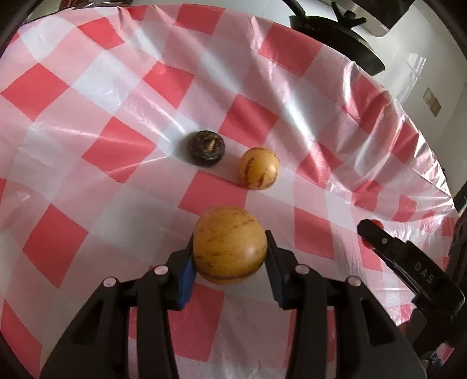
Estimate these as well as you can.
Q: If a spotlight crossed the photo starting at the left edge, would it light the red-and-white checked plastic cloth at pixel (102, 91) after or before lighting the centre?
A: before
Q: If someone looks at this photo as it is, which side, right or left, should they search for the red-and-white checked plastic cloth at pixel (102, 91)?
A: left
